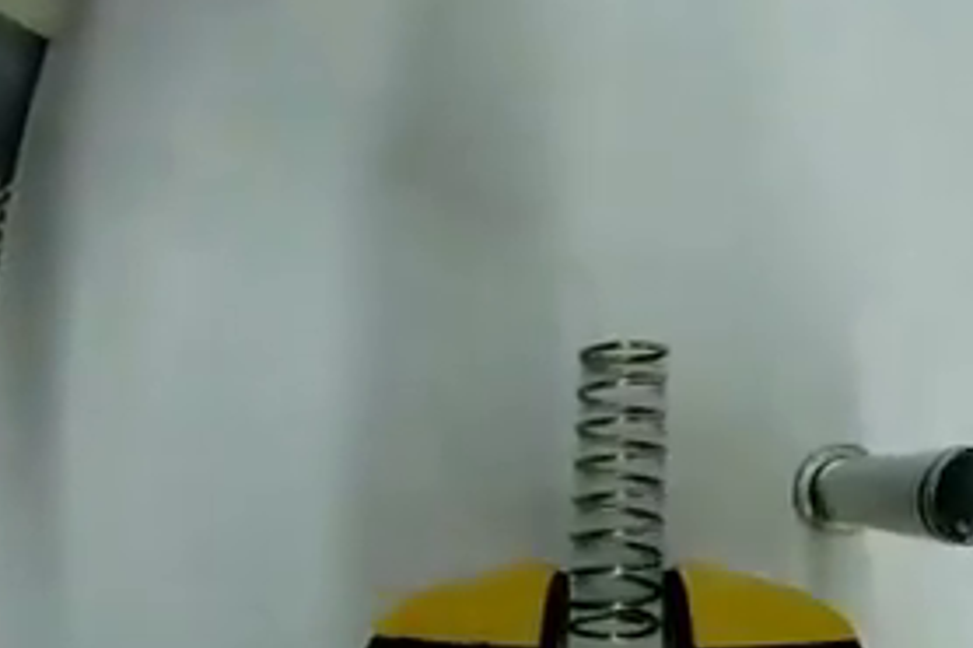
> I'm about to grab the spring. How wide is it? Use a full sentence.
The real-world width of the spring is close to 1.5 centimetres.
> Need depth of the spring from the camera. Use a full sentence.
The distance from the camera to the spring is 12.1 centimetres.
